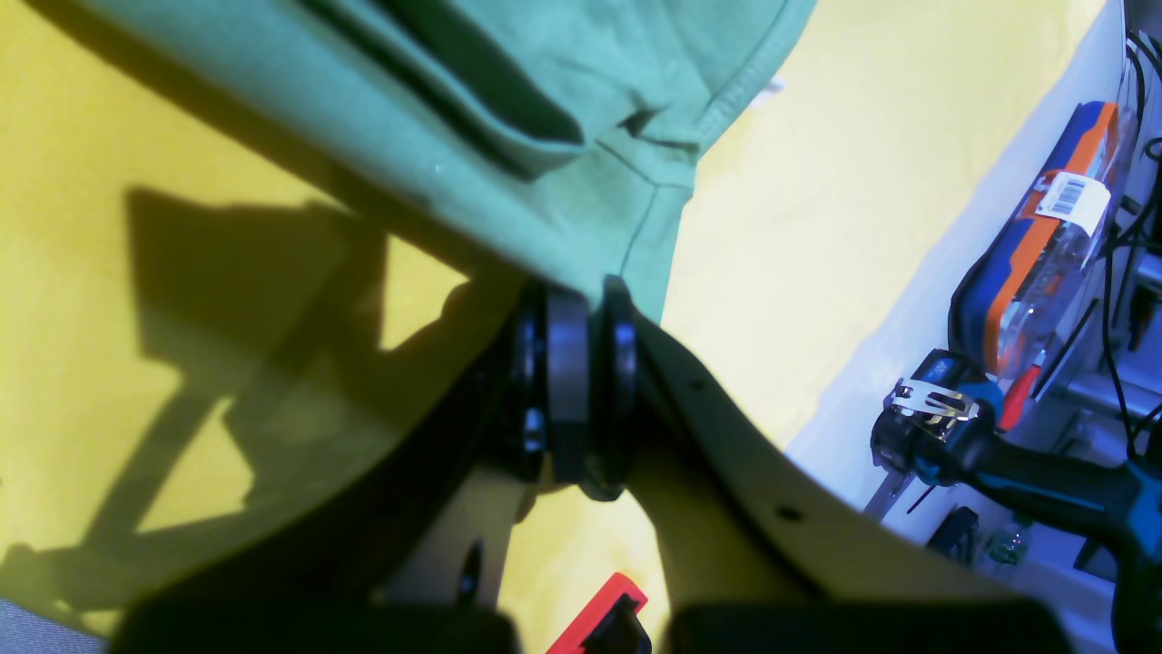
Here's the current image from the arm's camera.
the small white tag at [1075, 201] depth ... 13 inches
